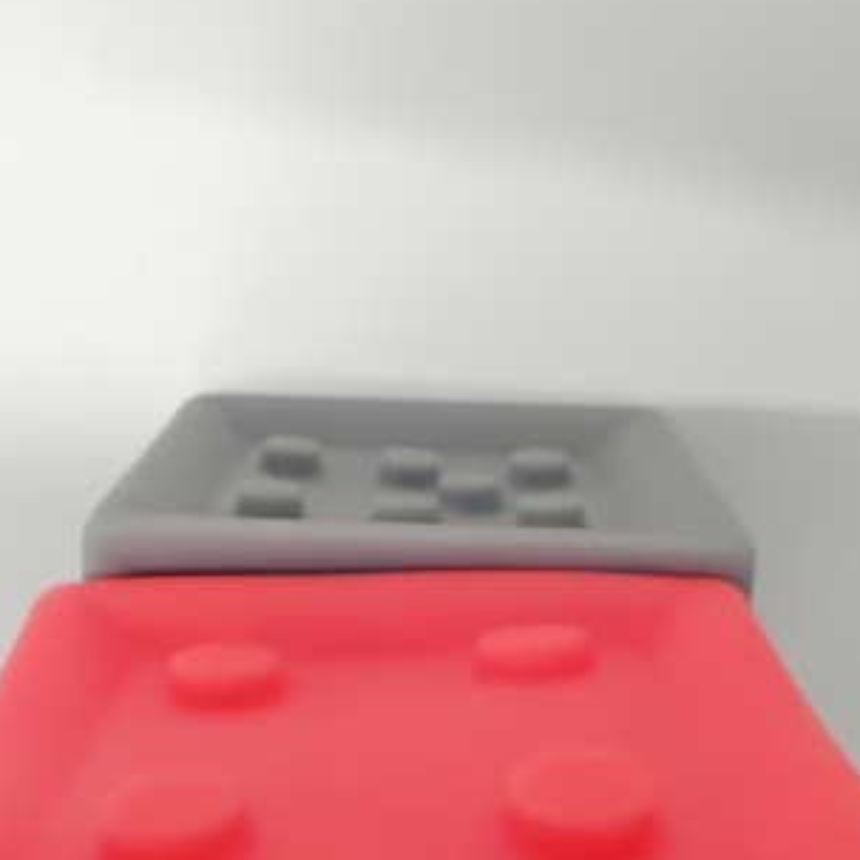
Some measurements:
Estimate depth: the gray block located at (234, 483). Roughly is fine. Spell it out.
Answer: thirteen centimetres
